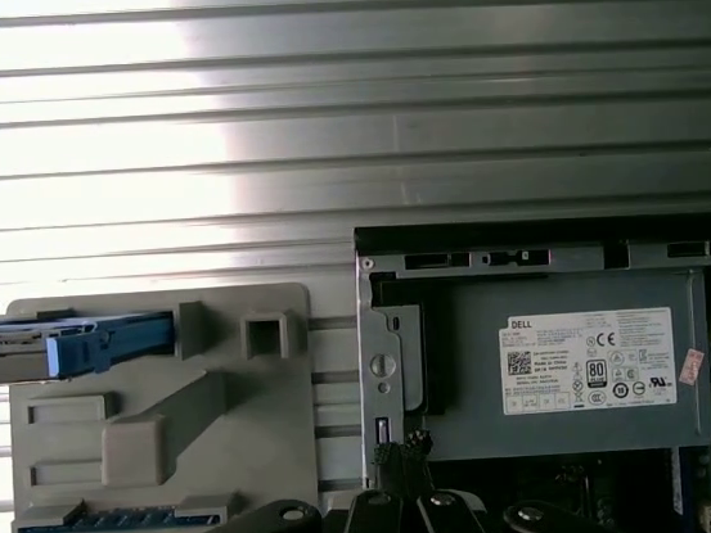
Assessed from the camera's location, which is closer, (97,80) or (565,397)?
(565,397)

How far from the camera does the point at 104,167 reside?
1.235 feet

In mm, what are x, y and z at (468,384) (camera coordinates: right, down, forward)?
(48, 51, 216)

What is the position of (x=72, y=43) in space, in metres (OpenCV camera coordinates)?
(-0.209, -0.166, 0.378)

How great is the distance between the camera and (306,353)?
1.204 ft

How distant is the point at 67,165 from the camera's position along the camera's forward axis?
377 millimetres

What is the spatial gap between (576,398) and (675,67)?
0.302 metres

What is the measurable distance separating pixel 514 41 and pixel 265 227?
233mm

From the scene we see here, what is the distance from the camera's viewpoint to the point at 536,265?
0.208 meters

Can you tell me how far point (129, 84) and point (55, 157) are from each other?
0.250 ft

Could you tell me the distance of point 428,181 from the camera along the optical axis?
1.229ft

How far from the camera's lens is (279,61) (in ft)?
1.236

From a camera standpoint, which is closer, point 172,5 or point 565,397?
point 565,397

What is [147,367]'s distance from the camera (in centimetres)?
36.4

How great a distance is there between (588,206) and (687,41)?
5.92 inches

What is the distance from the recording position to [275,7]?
1.237 ft

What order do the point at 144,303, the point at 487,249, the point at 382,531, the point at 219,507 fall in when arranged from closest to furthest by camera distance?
the point at 382,531 → the point at 487,249 → the point at 219,507 → the point at 144,303
